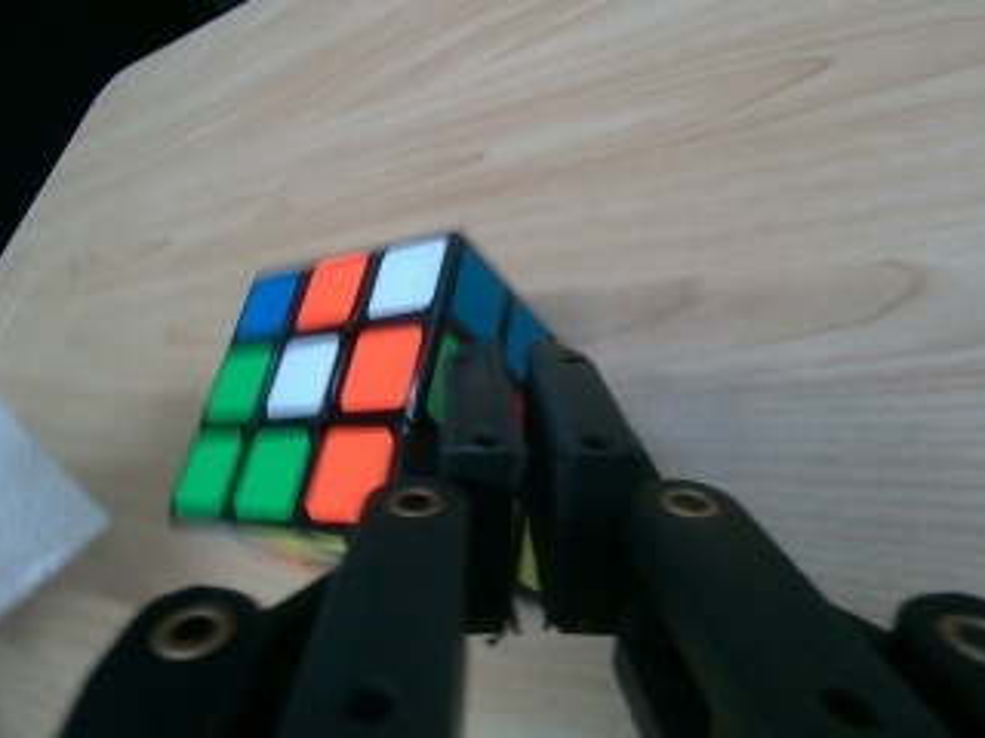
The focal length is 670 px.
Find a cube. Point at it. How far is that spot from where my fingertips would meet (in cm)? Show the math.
Where the fingertips would meet: pixel (497, 419), depth ≈ 11.2 cm
Cube: pixel (321, 416), depth ≈ 11.2 cm
Ahead = object depth − fingertip depth = 11.2 − 11.2 = 0.0 cm
Right of the fingertips ≈ -2.9 cm
Down from the fingertips ≈ -0.1 cm
Straight-line distance = √(ahead² + right² + down²) = √(0.0² + (-2.9)² + (-0.1)²) = 2.9 cm
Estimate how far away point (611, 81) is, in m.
0.197
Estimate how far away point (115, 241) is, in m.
0.359
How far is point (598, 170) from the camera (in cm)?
18.3
